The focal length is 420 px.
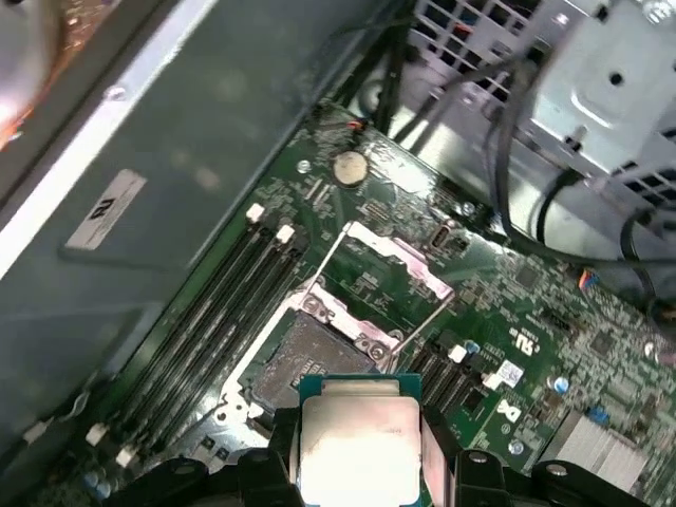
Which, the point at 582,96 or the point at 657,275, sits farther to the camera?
the point at 657,275

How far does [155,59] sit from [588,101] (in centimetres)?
16.5

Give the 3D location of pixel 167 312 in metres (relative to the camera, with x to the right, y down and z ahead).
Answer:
(-0.098, 0.032, 0.244)

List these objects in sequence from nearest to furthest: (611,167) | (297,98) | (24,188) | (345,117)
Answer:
1. (24,188)
2. (611,167)
3. (297,98)
4. (345,117)

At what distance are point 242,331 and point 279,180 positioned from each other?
0.299ft

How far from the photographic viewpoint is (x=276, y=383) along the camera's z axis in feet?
0.78

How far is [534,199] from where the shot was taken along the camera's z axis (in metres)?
0.27

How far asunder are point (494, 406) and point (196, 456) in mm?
169

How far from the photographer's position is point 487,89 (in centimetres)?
25.9

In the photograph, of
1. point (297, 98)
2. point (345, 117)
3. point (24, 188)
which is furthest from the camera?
point (345, 117)

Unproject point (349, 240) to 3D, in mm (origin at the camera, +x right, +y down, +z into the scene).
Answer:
(8, -10, 248)

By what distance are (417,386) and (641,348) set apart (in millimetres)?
172

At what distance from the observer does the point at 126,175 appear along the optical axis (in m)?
0.13

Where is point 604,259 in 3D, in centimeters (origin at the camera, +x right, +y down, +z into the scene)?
(15.3, 0.1, 23.7)

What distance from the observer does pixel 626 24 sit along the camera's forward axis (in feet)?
0.57

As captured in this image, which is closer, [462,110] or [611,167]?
[611,167]

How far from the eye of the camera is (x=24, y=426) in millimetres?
184

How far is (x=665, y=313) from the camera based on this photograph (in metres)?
0.24

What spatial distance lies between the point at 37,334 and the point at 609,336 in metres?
0.28

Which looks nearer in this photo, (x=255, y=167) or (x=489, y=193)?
(x=255, y=167)

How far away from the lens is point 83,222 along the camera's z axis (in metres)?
0.13

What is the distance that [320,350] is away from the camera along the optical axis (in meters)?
0.24

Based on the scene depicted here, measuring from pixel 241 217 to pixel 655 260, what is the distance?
0.769ft
